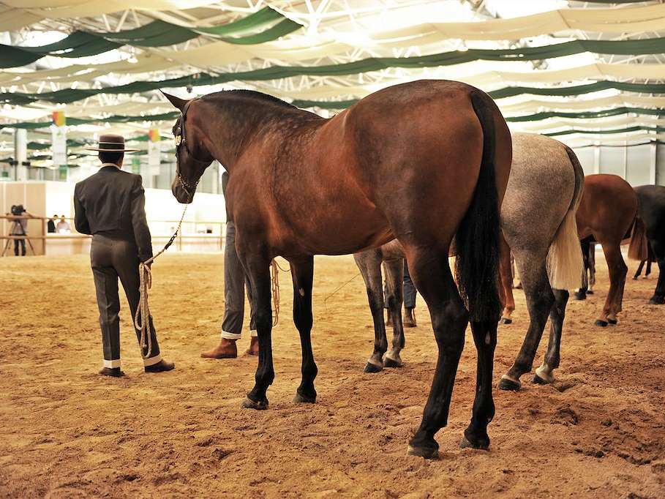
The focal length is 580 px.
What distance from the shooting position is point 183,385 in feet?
12.3

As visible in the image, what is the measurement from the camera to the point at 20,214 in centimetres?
1518

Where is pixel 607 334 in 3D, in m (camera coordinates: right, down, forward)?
(2.66, 0.82, 5.64)

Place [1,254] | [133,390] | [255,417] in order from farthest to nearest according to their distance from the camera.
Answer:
[1,254], [133,390], [255,417]

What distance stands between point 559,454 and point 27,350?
4128 mm

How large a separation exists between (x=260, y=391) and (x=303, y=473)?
0.93 metres

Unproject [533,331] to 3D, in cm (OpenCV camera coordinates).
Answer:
(132, 54, 381)

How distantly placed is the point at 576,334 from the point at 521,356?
7.21 ft

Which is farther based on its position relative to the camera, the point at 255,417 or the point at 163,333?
the point at 163,333

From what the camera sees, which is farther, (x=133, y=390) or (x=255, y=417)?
(x=133, y=390)

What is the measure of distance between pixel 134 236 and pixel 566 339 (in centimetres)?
387

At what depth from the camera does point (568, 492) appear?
7.04 feet

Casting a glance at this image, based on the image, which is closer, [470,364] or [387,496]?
[387,496]

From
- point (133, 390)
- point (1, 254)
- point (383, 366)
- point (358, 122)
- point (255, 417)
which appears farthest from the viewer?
point (1, 254)

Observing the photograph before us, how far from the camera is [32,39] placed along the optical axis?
1676 cm

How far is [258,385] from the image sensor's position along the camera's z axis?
322 cm

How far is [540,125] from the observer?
19.4m

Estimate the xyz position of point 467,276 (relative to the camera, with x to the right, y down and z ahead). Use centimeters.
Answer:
(59, 12, 255)

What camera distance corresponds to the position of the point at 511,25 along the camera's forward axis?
977 cm

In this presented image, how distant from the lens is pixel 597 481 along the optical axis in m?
2.24

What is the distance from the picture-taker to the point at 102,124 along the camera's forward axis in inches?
882

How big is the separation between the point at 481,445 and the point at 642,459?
0.68 metres

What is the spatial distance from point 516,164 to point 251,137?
1749mm
